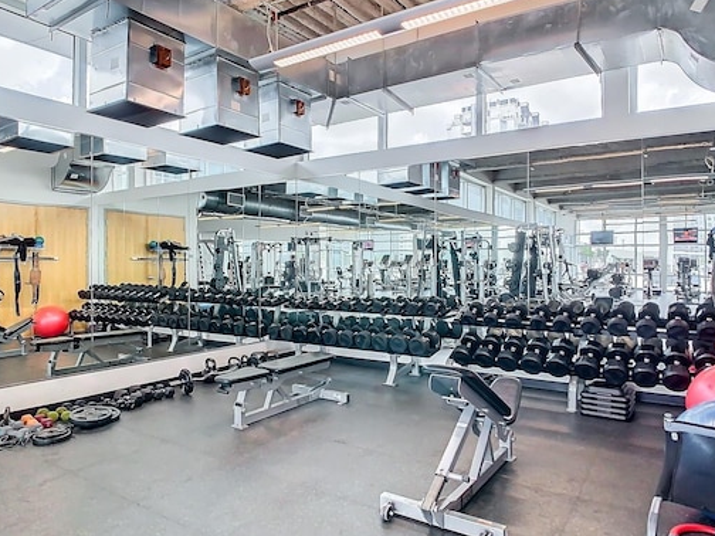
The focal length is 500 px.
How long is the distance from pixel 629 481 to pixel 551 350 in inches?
60.6

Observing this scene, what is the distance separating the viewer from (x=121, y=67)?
3676mm

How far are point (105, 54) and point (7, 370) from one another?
3.30 m

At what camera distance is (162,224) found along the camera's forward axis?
6715mm

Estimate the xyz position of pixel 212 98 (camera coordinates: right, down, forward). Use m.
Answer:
(-1.25, -1.46, 4.36)

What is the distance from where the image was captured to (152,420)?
4.21 metres

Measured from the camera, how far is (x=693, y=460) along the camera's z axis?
6.52ft

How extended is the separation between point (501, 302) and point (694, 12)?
310 cm

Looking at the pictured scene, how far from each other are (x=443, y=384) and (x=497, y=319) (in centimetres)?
254

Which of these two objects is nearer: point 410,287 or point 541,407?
point 541,407

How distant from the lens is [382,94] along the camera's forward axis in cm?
589

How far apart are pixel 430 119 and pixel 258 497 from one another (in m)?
4.63

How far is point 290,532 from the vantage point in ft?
8.06

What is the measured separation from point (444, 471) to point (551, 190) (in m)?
3.96

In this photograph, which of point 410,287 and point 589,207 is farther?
point 410,287

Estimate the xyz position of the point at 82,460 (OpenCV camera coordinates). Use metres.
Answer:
(-1.81, 1.27, 3.37)

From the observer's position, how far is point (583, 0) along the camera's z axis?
4.20 m

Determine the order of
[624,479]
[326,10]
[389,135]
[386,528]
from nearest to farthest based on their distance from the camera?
1. [386,528]
2. [624,479]
3. [326,10]
4. [389,135]

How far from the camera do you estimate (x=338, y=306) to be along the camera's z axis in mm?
6355

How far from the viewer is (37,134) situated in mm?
4574

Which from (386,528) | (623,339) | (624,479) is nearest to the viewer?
(386,528)

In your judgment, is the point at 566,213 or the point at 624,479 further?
the point at 566,213

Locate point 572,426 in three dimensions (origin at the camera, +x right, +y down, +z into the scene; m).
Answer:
(1.75, 1.29, 4.05)
